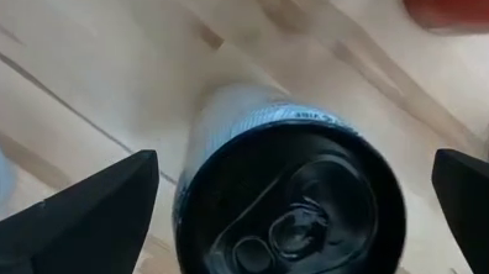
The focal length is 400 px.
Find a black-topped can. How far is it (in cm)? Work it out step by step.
Position in the image: (289, 216)
Opposite edges: (174, 204), (403, 204)
Apparent span = 403 - 174 = 229 px
Actual span ≈ 5.3 cm
Distance = focal length × actual span / apparent span = 400 × 5.3 / 229 = 9.3 cm
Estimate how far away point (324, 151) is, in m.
0.093
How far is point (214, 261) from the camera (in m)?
0.092
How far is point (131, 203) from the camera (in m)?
0.089
